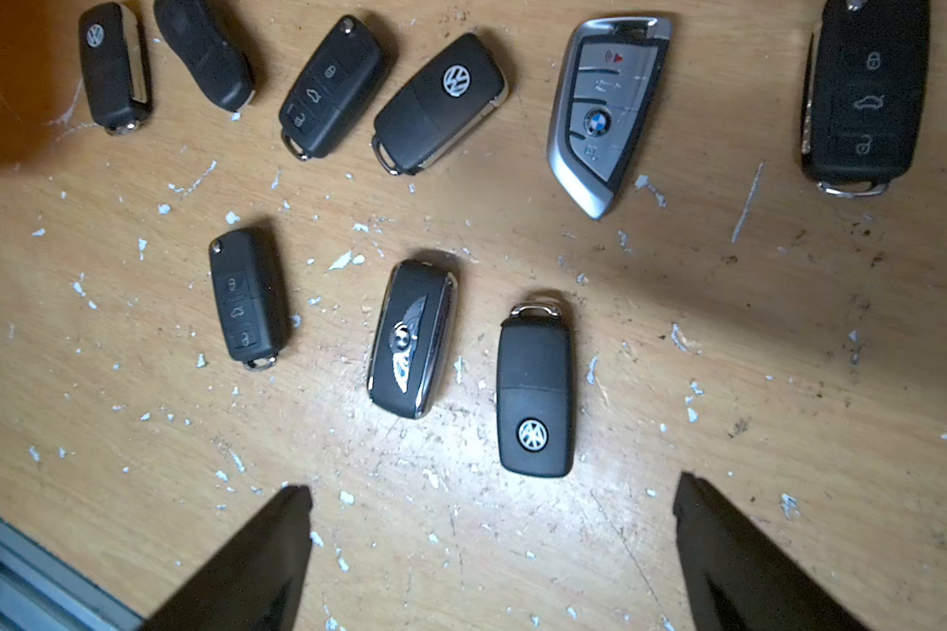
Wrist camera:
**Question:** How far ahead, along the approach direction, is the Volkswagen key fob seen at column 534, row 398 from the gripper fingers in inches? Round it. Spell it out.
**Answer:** three inches

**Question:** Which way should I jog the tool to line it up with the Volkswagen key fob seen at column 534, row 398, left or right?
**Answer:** right

